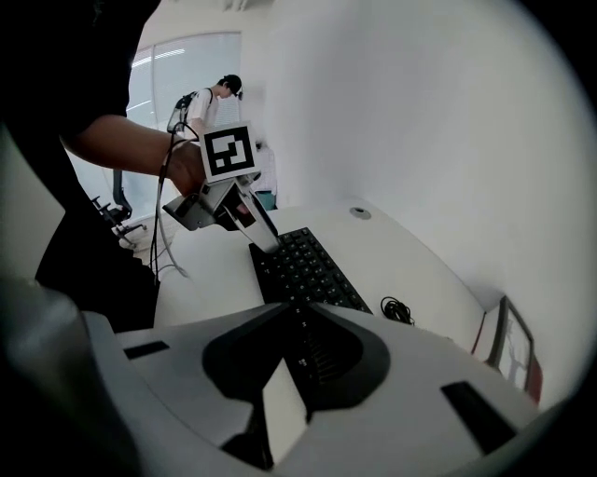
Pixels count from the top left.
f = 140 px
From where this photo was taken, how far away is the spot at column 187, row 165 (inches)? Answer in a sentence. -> The depth of the spot at column 187, row 165 is 5.6 in.
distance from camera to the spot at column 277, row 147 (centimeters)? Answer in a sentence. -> In camera coordinates, the spot at column 277, row 147 has a depth of 126.3 cm.
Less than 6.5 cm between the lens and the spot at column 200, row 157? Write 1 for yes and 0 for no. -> 0
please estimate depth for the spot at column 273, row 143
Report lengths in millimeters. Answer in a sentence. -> Measured from the camera, the spot at column 273, row 143 is 1333 mm away.
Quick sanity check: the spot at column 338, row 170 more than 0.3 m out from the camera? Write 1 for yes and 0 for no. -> 1
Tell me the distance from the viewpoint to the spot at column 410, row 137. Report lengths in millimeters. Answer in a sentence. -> In camera coordinates, the spot at column 410, row 137 has a depth of 271 mm.
